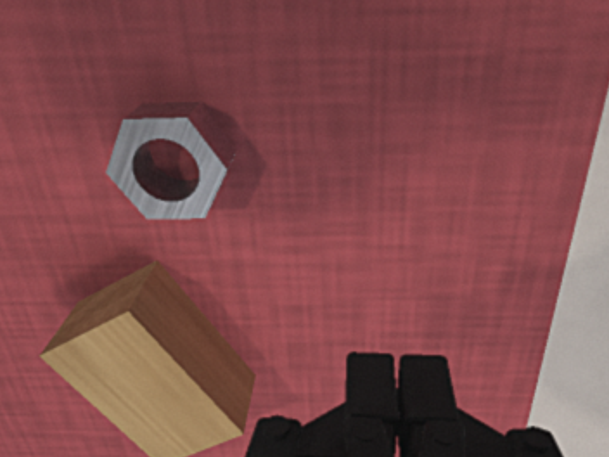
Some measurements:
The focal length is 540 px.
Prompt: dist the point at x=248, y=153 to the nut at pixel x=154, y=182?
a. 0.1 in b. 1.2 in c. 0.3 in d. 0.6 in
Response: b.

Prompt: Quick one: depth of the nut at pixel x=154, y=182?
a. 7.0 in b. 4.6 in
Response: a.

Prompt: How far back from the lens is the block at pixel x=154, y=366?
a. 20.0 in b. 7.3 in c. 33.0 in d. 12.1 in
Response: b.

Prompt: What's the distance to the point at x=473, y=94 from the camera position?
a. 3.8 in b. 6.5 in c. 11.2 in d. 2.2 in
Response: b.

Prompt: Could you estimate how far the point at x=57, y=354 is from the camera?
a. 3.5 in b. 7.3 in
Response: b.

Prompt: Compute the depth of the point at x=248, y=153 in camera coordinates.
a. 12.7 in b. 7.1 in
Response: b.

